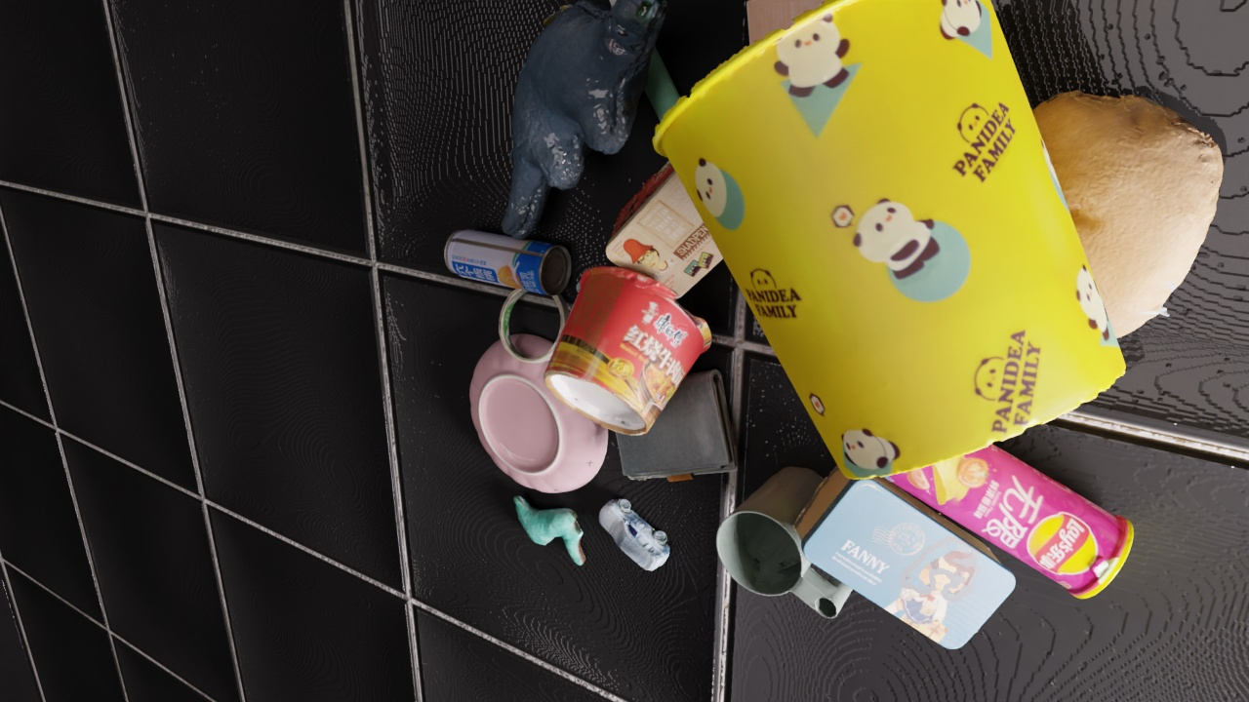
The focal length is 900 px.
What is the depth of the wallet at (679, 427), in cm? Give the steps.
Edges: (616, 434), (731, 434)
Actual size ≈ 11.6 cm
Size in pixels = 731 − 616 = 115 px
Distance from the camera = focal length × actual size ÷ size in pixels = 900 × 11.6 ÷ 115 = 90.8 cm
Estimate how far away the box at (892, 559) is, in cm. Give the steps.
Edges: (813, 498), (995, 612)
Actual size ≈ 17.8 cm
Size in pixels = √((995 − 813)² + (612 − 498)²) = 215 px
Distance from the camera = focal length × actual size ÷ size in pixels = 900 × 17.8 ÷ 215 = 74.5 cm
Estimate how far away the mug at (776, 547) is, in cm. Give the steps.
Edges: (810, 469), (810, 608)
Actual size ≈ 12.7 cm
Size in pixels = 608 − 469 = 139 px
Distance from the camera = focal length × actual size ÷ size in pixels = 900 × 12.7 ÷ 139 = 82.2 cm
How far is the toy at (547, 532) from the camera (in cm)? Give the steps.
Edges: (513, 497), (584, 563)
Actual size ≈ 11.3 cm
Size in pixels = √((584 − 513)² + (563 − 497)²) = 97 px
Distance from the camera = focal length × actual size ÷ size in pixels = 900 × 11.3 ÷ 97 = 104.8 cm
